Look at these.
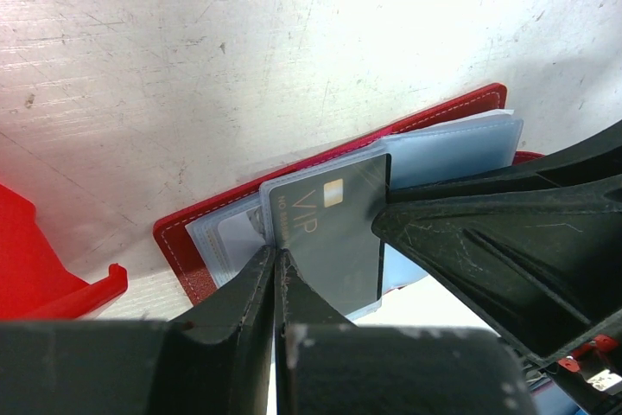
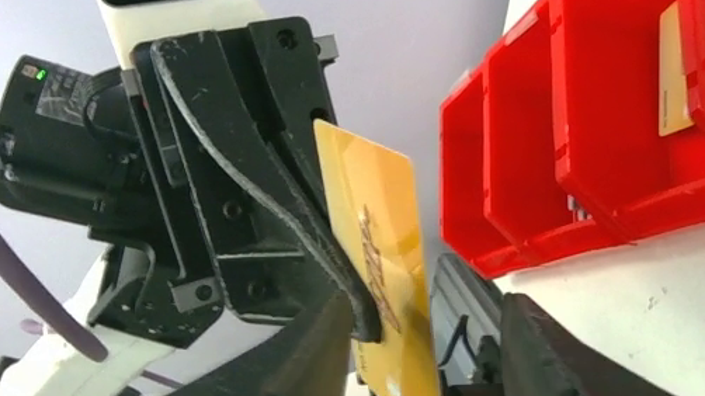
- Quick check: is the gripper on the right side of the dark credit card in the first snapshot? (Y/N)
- N
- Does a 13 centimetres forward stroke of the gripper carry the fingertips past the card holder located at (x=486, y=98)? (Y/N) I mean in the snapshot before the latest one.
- Y
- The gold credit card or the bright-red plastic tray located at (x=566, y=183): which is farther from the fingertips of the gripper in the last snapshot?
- the bright-red plastic tray
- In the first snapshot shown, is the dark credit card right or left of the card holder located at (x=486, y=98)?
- left
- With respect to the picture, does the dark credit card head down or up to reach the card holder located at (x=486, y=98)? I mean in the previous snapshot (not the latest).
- up
